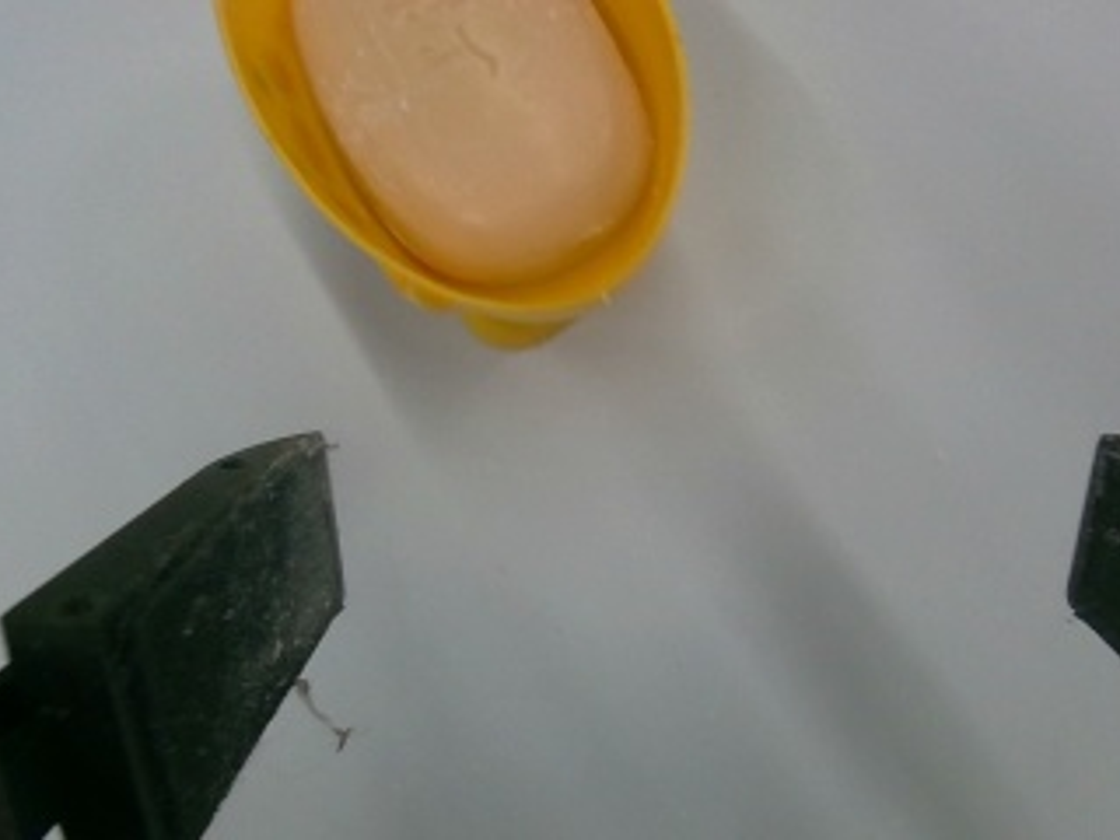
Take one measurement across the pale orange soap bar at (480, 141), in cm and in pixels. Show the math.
Physical size ~ 5.8 cm
Edges: (341, 141), (649, 141)
Size in pixels = 649 - 341 = 308 px
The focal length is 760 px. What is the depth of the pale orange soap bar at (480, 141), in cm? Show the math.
Distance from the camera = focal length * physical size / size in pixels = 760 * 5.8 / 308 = 14.3 cm
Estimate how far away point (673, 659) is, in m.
0.157
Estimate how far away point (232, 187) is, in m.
0.197
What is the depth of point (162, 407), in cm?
18.2
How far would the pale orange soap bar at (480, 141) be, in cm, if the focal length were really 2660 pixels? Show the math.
Distance from the camera = focal length * physical size / size in pixels = 2660 * 5.8 / 308 = 50.1 cm
